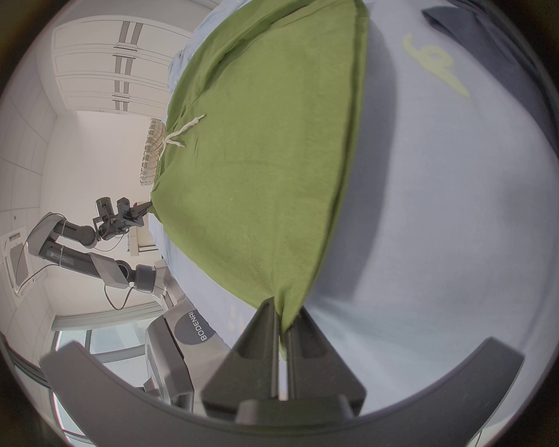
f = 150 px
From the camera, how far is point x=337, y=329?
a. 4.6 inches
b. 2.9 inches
b. 2.9 inches

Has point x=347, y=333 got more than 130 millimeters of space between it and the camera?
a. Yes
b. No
b. No

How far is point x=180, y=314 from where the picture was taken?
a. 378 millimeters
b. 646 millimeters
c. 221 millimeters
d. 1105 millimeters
c. 221 millimeters

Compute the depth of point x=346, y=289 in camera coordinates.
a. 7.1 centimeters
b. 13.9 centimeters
a. 7.1 centimeters

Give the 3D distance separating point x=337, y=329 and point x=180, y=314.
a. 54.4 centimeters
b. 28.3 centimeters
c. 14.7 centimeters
b. 28.3 centimeters

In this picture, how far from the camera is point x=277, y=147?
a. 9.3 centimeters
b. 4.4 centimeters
a. 9.3 centimeters

